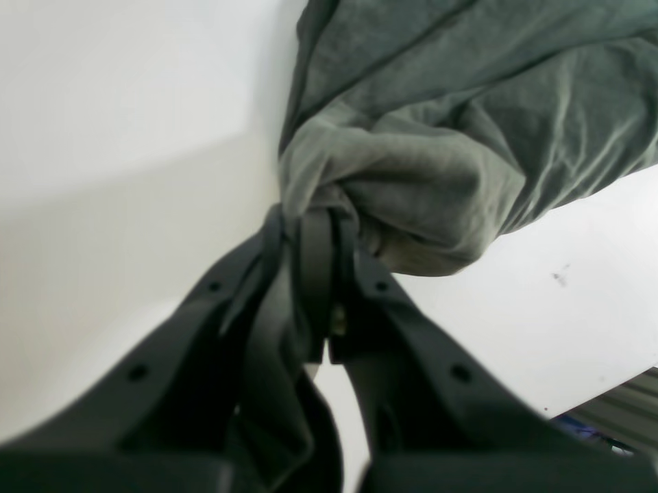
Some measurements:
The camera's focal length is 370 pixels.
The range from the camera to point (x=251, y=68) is 19.7 cm.
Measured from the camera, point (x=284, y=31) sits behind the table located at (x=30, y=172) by 3.6 cm.
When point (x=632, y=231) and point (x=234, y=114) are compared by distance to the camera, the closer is point (x=234, y=114).
